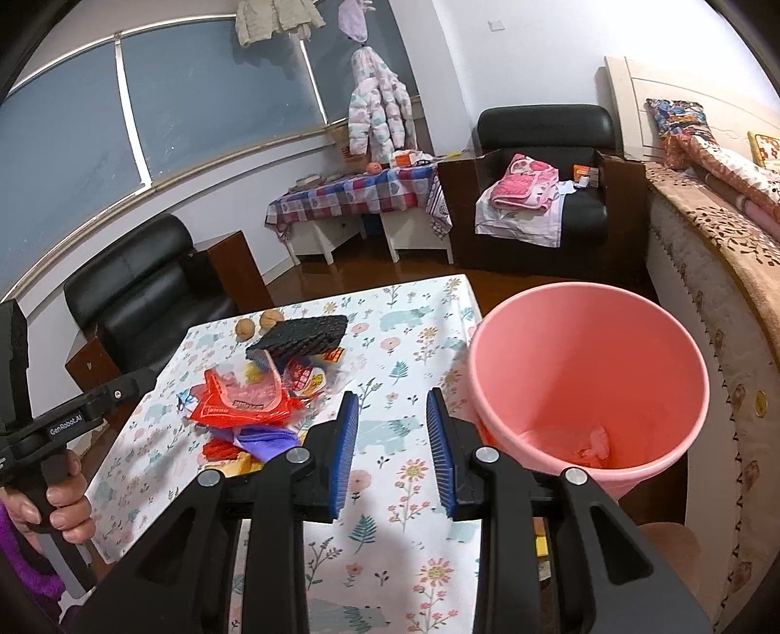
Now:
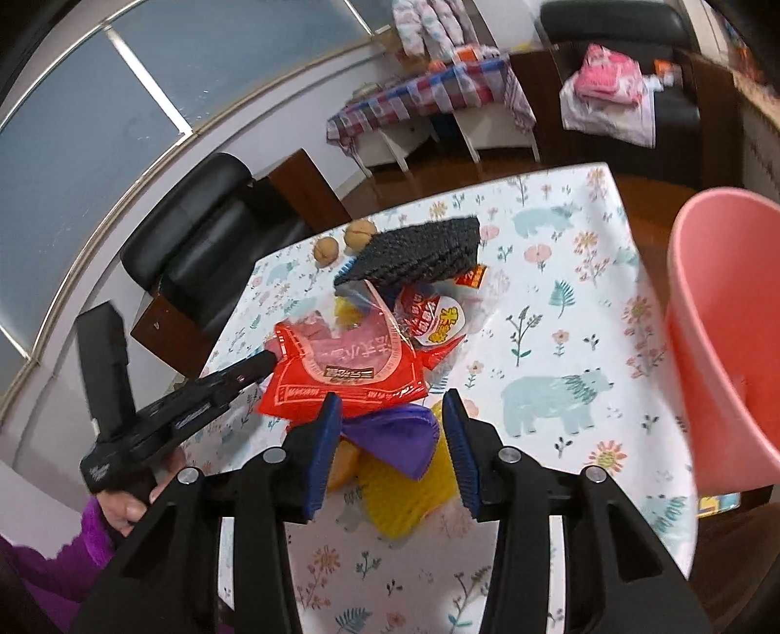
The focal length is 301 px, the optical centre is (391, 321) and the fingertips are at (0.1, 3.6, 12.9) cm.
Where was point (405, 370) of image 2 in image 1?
[281, 406]
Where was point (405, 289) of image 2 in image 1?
[292, 360]
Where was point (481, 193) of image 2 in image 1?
[363, 297]
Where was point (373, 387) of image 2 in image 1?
[261, 413]
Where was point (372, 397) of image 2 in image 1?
[259, 417]
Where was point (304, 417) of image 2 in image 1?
[217, 425]
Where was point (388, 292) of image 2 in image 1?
[280, 361]
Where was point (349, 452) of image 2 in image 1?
[243, 457]
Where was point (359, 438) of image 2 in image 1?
[250, 448]
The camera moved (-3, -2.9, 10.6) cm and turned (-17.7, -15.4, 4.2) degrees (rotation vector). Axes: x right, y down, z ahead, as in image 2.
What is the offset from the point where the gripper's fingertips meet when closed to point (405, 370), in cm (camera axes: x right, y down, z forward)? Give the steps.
Match in image 1: (281, 406)
Lens distortion: too large to triangulate
Depth by eye ≈ 16.4 cm
Right of the camera = (x - centre x) · depth / focal length = (405 - 391) · 16.4 / 301 = 0.8 cm
Down from the camera = (y - centre y) · depth / focal length = (370 - 321) · 16.4 / 301 = 2.7 cm
From the fingertips = (right, down, depth) - fingertips = (0.8, 2.7, 16.4) - (0.1, 3.6, 12.9) = (0.7, -0.9, 3.5) cm
Between the fingers? no
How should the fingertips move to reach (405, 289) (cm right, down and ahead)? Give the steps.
Match in image 1: (292, 360)
Lens distortion: too large to triangulate
Depth by eye ≈ 21.2 cm
Right of the camera = (x - centre x) · depth / focal length = (405 - 391) · 21.2 / 301 = 1.0 cm
Down from the camera = (y - centre y) · depth / focal length = (289 - 321) · 21.2 / 301 = -2.3 cm
From the fingertips = (right, down, depth) - fingertips = (1.0, -2.3, 21.2) - (0.1, 3.6, 12.9) = (0.9, -5.9, 8.3) cm
Between the fingers? no
